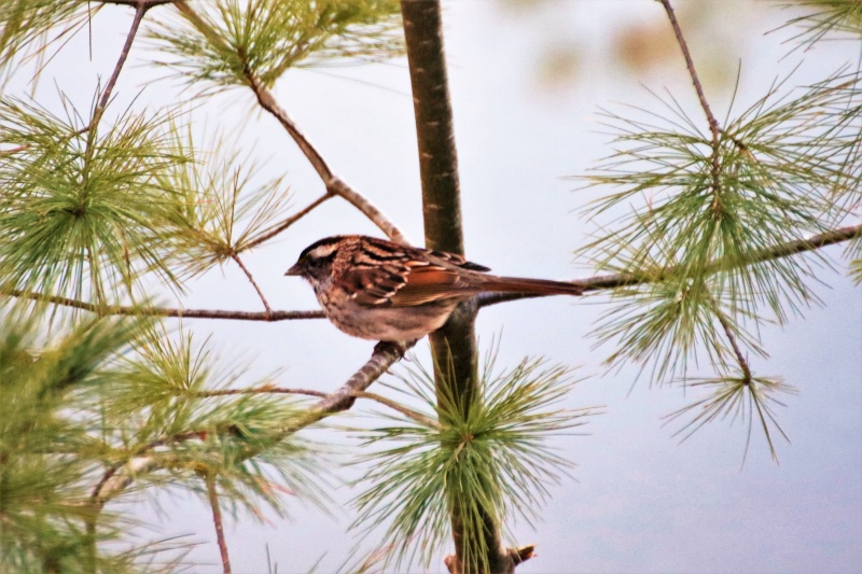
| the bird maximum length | 17 centimetres |
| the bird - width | 5 centimetres |
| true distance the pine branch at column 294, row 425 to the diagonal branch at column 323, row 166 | 27 centimetres |
